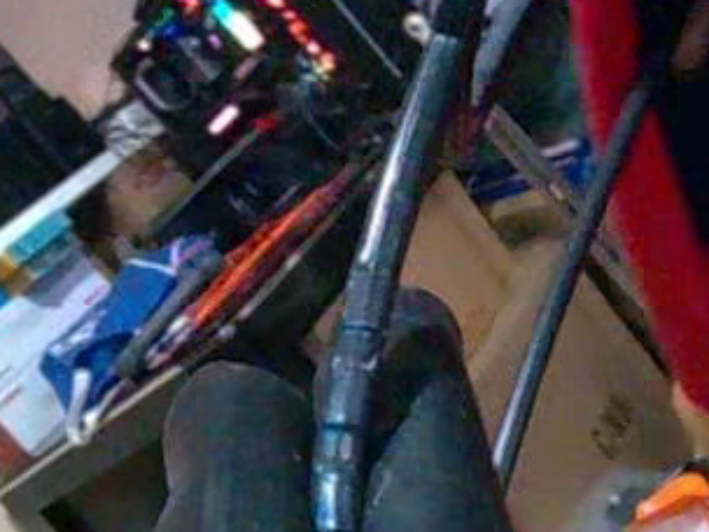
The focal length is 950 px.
What's the depth to the spot at pixel column 54, row 276 (millimetres)? 1545 mm
Where along the depth axis is the spot at pixel column 453, row 416, counting from the camera (millimetres)? 82 mm
please estimate depth for the spot at pixel column 166, row 358
I need it in millimetres. 1106 mm
Find the depth of the spot at pixel column 22, row 316. I need it in millimetres. 1479 mm
how far away is the spot at pixel column 110, row 341 from the camera in this shot
I need it in millimetres. 1249 mm
Depth reading at the spot at pixel column 355, row 442 (millimetres)? 75 mm
